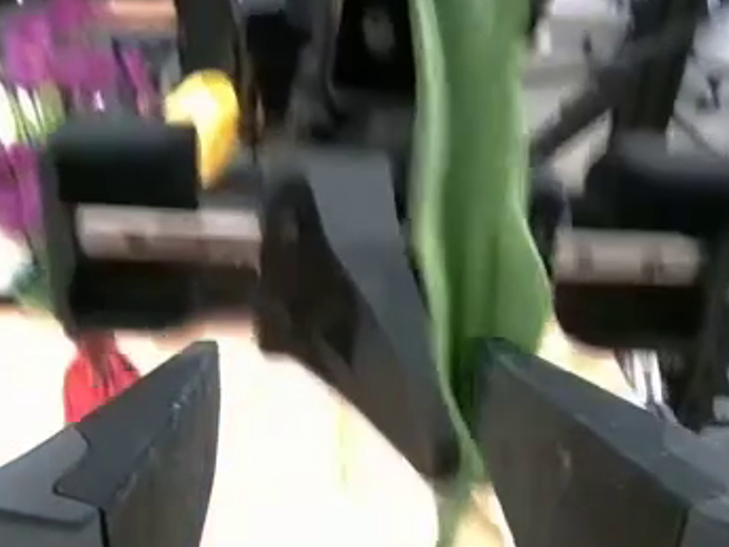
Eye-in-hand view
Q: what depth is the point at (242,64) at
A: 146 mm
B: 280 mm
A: B
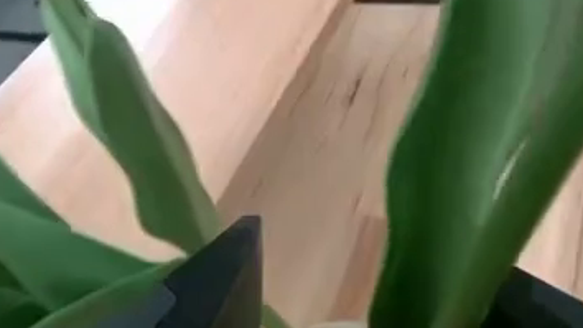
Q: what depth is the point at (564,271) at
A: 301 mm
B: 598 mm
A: A
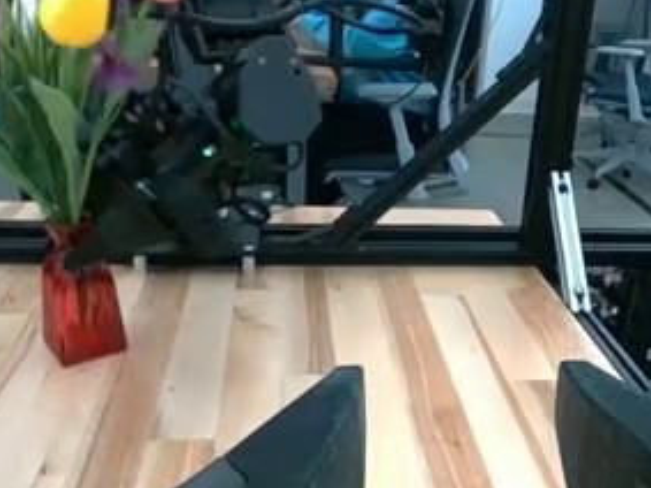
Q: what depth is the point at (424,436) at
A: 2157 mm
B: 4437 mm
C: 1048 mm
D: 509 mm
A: D
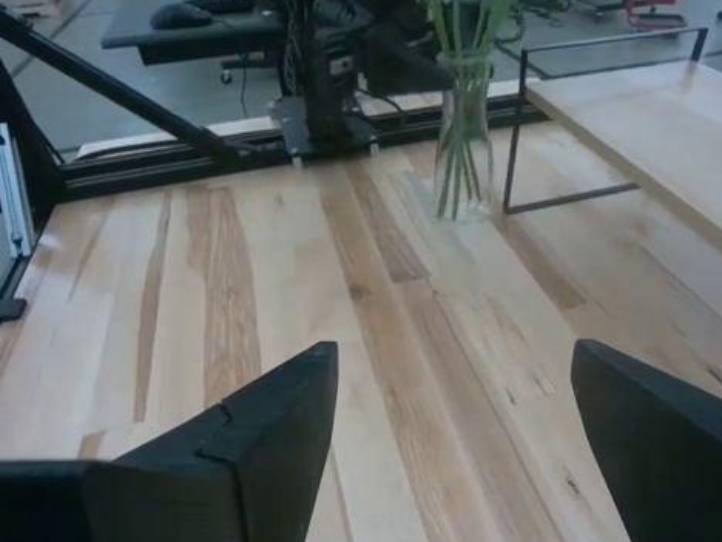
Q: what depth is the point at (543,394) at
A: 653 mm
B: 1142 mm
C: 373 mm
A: C
